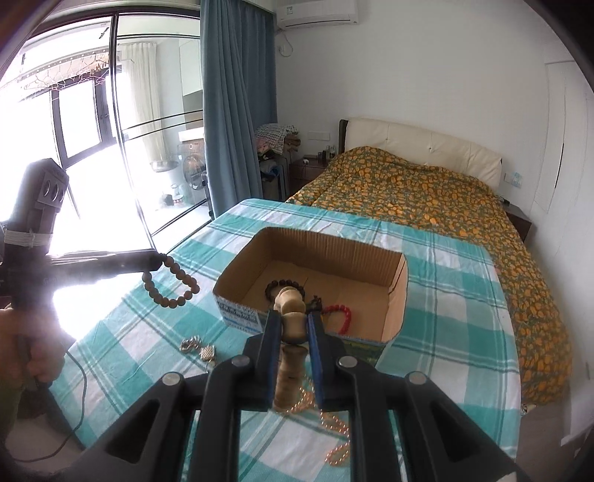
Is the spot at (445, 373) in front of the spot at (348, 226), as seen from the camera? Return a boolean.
true

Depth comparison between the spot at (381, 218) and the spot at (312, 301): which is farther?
the spot at (381, 218)

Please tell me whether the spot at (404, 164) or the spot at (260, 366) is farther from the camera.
the spot at (404, 164)

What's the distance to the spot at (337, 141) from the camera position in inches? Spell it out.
eighty-nine inches

